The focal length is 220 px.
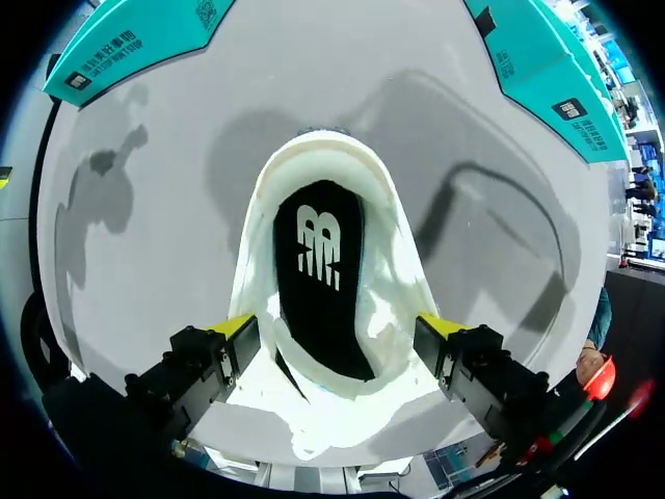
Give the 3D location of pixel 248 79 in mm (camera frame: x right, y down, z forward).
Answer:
(-91, -164, 169)

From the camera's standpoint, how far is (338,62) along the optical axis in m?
0.17

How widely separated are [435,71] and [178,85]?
0.30 metres

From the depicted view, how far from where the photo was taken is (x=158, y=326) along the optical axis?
18.1 centimetres

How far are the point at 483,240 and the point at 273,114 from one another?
0.821 feet

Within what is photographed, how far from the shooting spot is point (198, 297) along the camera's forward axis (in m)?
0.18

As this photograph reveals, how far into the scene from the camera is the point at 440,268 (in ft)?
0.66

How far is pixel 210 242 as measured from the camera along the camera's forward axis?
18.1cm

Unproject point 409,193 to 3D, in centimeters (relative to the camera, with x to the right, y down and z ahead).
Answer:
(6.7, -4.2, 19.2)

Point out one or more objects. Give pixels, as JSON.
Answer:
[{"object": "insole", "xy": [317, 282]}]

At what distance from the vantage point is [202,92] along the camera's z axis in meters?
0.17

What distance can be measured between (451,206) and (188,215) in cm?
25.8

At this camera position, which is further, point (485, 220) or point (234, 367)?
point (485, 220)

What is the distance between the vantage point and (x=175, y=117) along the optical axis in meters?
0.17

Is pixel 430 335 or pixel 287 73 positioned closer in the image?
pixel 430 335

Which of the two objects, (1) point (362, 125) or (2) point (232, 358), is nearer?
(2) point (232, 358)

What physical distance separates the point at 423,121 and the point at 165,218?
0.918 ft

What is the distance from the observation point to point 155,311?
0.18 m
